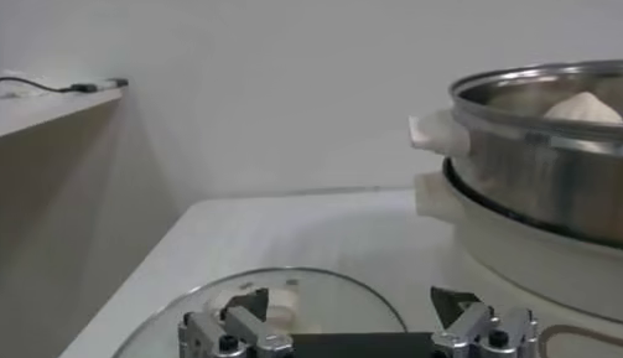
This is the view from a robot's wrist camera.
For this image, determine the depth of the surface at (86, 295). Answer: Approximately 875 millimetres.
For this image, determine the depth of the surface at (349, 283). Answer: Approximately 463 millimetres.
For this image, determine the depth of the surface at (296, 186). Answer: Approximately 738 millimetres.
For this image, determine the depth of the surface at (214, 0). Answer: Approximately 647 millimetres.
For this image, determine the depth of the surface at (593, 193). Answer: Approximately 228 millimetres.
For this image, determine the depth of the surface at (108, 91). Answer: Approximately 677 millimetres.
